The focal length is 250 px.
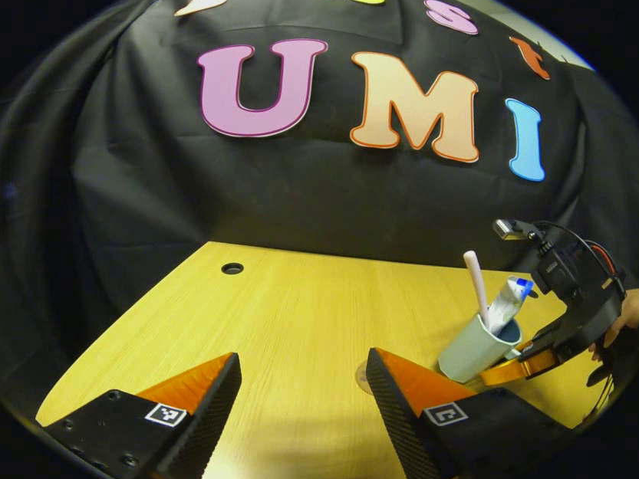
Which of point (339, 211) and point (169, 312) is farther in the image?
point (339, 211)

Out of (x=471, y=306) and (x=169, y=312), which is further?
(x=471, y=306)

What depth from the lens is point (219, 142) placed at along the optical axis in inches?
20.97

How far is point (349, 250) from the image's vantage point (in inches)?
27.16

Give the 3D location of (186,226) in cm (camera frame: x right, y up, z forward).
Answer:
(-37.7, 4.6, 62.4)

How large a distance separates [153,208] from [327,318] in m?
0.56

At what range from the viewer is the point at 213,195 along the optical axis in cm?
60.2

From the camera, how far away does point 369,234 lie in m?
0.67

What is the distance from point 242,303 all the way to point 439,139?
64.5cm

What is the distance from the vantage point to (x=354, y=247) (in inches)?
27.04

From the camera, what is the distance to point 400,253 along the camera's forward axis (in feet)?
2.27

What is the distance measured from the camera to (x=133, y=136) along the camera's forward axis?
0.47 meters

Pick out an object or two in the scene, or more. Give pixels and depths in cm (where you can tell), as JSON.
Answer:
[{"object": "yellow wooden desktop", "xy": [291, 316], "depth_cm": 43.7}, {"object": "cup", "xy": [474, 351], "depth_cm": 24.3}, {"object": "coaster", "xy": [361, 373]}]

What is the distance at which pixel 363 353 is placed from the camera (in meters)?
0.36

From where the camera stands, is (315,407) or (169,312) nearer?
(315,407)

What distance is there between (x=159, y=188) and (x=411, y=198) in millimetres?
681

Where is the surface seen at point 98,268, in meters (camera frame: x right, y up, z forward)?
(-0.752, -0.102, 0.580)

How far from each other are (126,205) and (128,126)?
0.26 meters
